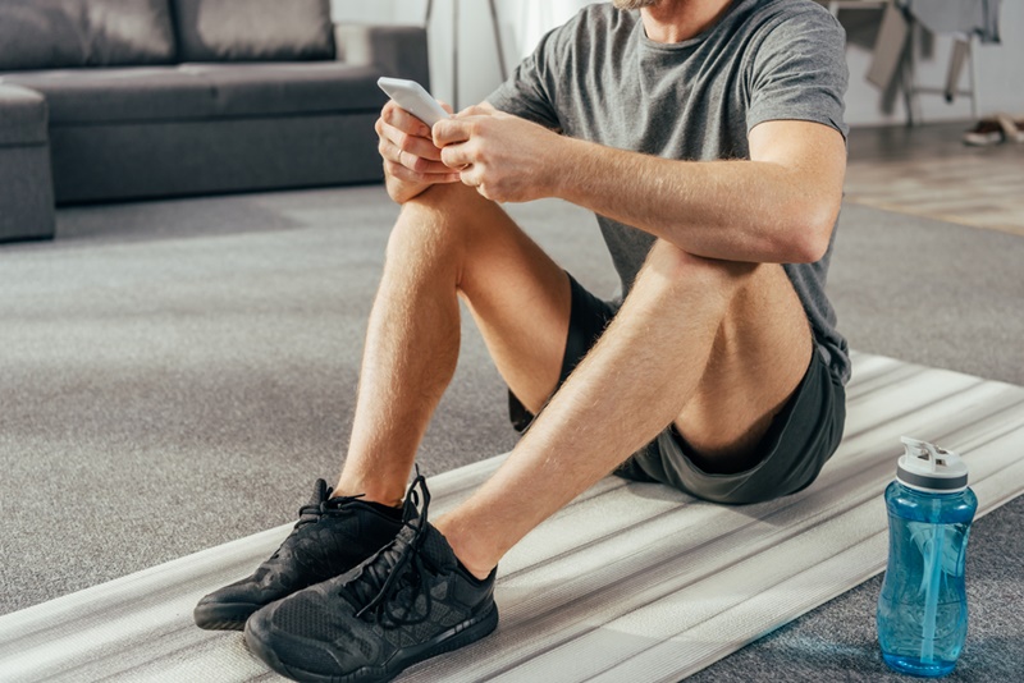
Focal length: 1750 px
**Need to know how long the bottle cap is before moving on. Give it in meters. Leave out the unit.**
0.07

